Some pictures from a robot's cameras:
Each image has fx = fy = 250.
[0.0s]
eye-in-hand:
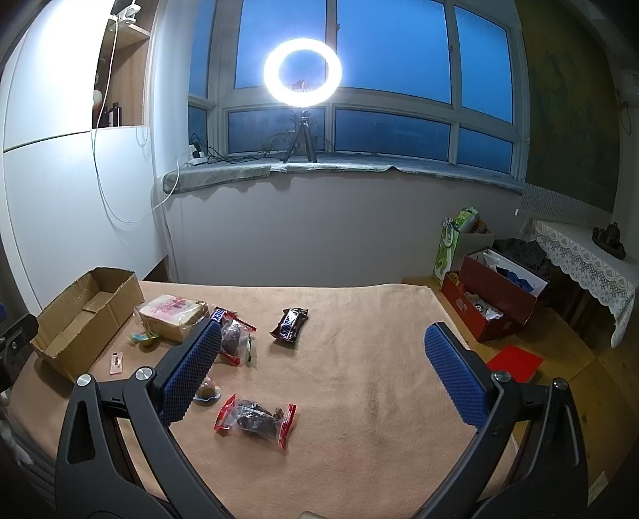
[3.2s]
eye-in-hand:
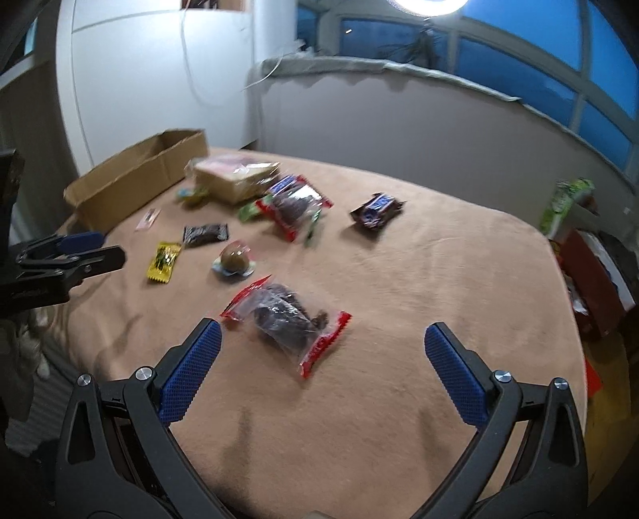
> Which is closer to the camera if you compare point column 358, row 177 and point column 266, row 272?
point column 266, row 272
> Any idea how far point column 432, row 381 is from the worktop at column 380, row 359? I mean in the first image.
81 mm
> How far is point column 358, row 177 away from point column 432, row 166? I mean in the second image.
474 mm
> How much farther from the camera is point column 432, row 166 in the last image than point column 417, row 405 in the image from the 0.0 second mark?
450 mm
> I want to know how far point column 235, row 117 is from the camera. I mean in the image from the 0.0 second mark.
1346 mm
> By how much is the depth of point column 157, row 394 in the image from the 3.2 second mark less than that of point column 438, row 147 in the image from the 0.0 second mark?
1443 mm
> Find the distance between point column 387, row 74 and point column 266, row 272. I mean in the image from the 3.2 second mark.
684 mm
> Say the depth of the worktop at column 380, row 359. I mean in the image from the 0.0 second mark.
311 mm
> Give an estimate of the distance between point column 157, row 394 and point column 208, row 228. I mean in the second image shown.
216 mm
